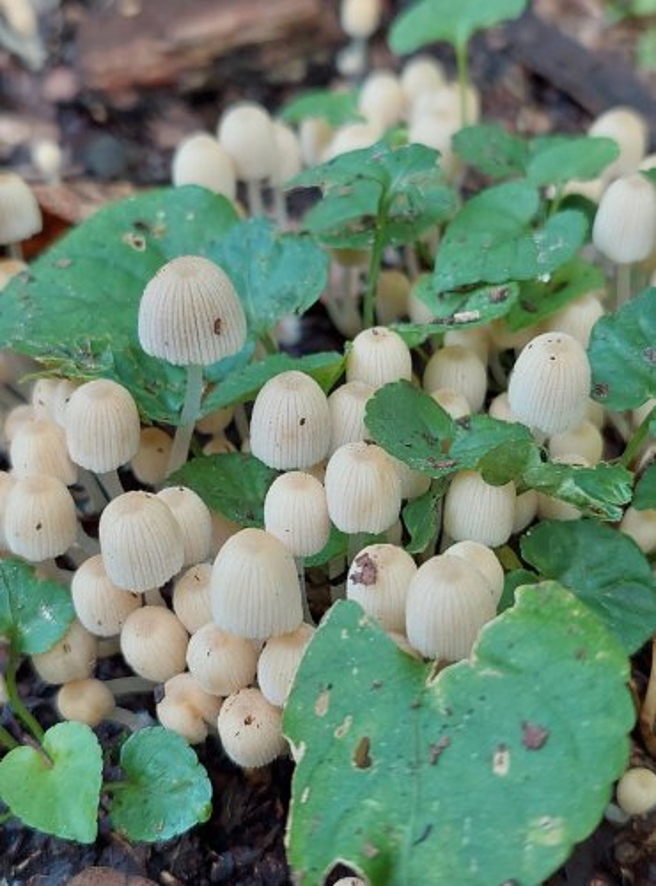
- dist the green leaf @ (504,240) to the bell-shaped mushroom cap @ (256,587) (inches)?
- 2.6 inches.
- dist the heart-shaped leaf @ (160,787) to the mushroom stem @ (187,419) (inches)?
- 1.8 inches.
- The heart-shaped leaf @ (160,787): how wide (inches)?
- 0.5 inches.
